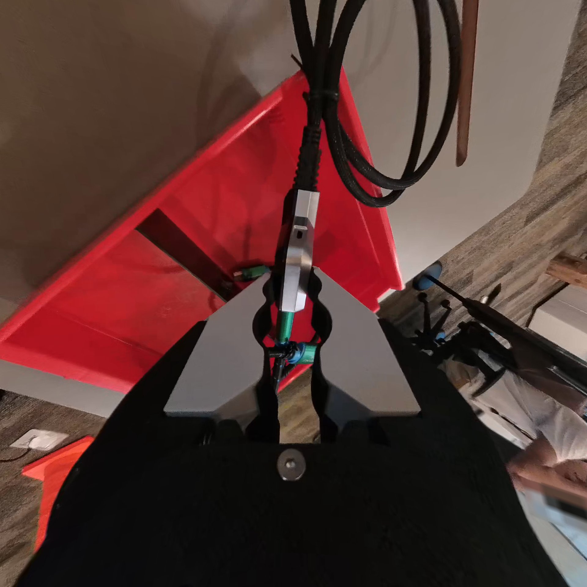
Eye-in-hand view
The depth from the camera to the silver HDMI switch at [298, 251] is 13cm.
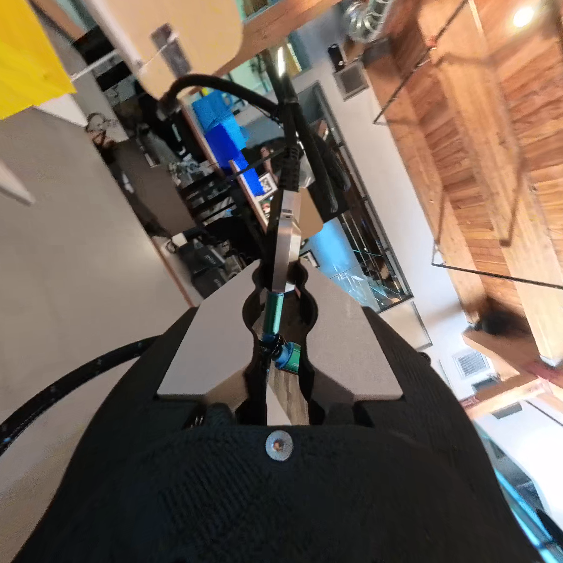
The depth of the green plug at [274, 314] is 14cm.
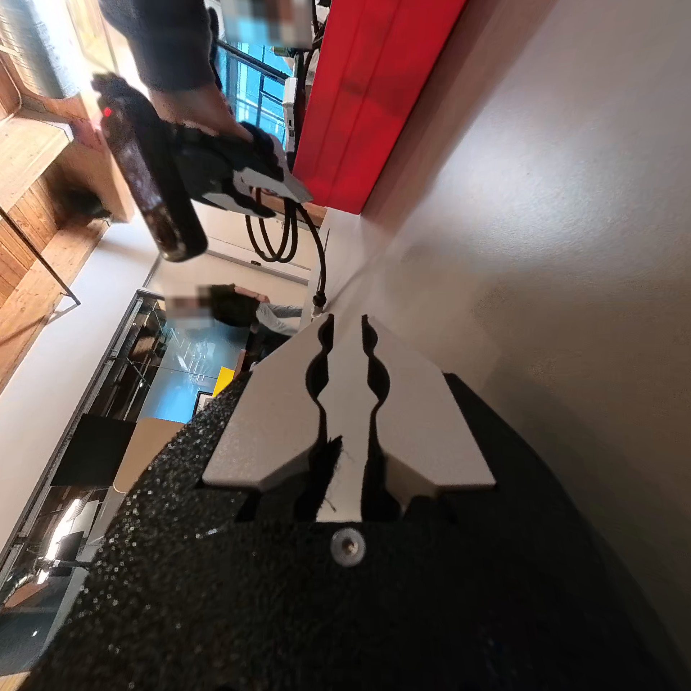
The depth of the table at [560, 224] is 11cm.
